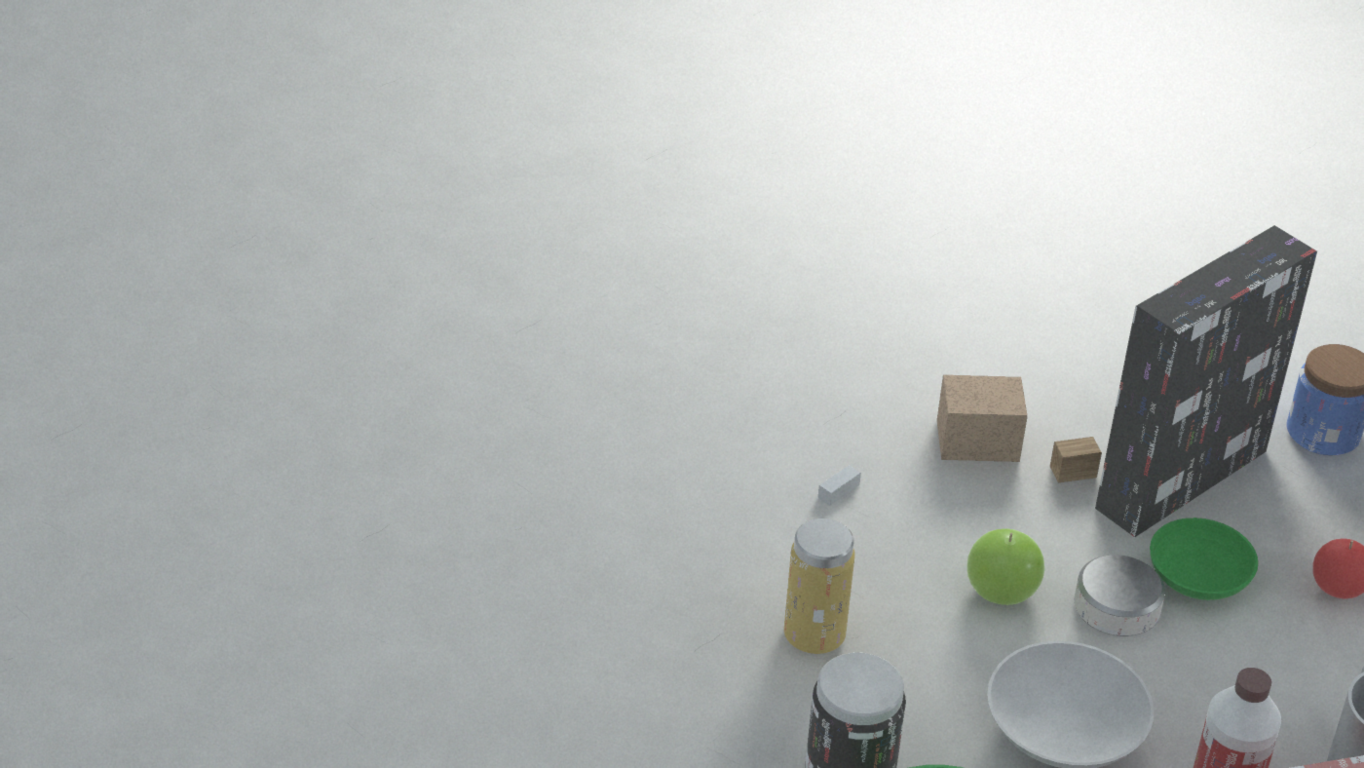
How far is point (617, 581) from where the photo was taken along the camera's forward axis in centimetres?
244.7

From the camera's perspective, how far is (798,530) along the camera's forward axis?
2.321m

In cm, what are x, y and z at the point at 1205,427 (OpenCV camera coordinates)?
(52.6, 4.4, 249.4)

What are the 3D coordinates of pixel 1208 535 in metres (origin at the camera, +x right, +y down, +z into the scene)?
(0.531, 0.153, 2.503)

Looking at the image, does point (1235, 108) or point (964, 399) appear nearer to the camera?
point (964, 399)

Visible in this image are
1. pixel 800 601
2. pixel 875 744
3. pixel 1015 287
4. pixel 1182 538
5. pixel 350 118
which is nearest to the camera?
pixel 875 744

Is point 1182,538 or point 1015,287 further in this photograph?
point 1015,287

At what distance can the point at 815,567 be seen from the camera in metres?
2.307

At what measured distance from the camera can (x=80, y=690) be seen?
2313mm

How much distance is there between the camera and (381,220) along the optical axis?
2877 millimetres

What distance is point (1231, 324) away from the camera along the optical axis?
240.9cm

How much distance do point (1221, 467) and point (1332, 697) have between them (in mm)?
302

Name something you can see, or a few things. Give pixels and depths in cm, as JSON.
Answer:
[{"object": "block", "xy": [1076, 459], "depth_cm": 256.1}, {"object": "can", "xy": [1119, 595], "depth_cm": 240.8}]

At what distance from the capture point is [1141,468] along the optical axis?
8.096 ft

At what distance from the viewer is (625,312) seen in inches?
108.90

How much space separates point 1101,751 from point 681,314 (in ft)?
2.428

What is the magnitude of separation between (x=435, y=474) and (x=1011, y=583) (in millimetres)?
601

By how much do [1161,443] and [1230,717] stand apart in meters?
0.351
